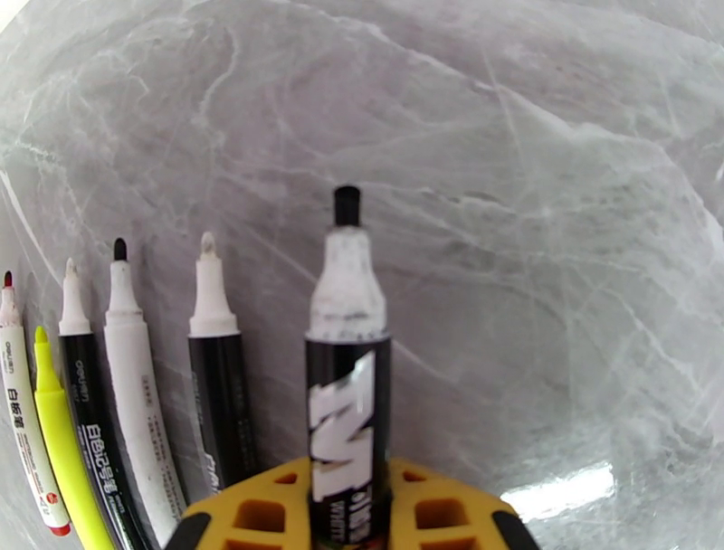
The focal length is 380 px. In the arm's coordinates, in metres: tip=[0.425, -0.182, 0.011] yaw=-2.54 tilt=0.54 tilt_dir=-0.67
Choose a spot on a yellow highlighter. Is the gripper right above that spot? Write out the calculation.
Yellow highlighter: at (56, 424)
Spot straight below the gripper: (363, 471)
Gap right in the image: about -0.120 m
Gap up in the image: about -0.006 m, after correcting for the viewing angle (in raw pixels, the point is above the landing spot)
Image right, in the arm's axes = (cos(yaw), sin(yaw)) = (cos(-2.54), sin(-2.54)) = (-0.824, -0.566)
Image up, in the arm's axes = (-sin(yaw), cos(yaw)) = (0.566, -0.824)
Move = gap right * image right + gap up * image up = -0.120 * (-0.824, -0.566) + (-0.006) * (0.566, -0.824) = (0.095, 0.073) m
Target = tip + move = (0.425, -0.182) + (0.095, 0.073) = (0.520, -0.109) m
Length of the move = sqrt(0.095^2 + 0.073^2) = 0.120 m
Lined up (within 0.02 m)? 0.120 >= 0.02, so no
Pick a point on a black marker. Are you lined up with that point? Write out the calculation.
Black marker: at (349, 388)
Spot straight below the gripper: (363, 471)
Gap right in the image: about 0.002 m
Gap up in the image: about 0.031 m
Image right, in the arm's axes = (cos(yaw), sin(yaw)) = (cos(-2.54), sin(-2.54)) = (-0.824, -0.566)
Image up, in the arm's axes = (-sin(yaw), cos(yaw)) = (0.566, -0.824)
Move = gap right * image right + gap up * image up = 0.002 * (-0.824, -0.566) + 0.031 * (0.566, -0.824) = (0.016, -0.027) m
Target = tip + move = (0.425, -0.182) + (0.016, -0.027) = (0.441, -0.209) m
Length of the move = sqrt(0.016^2 + (-0.027)^2) = 0.031 m
Lined up (within 0.02 m)? 0.031 >= 0.02, so no
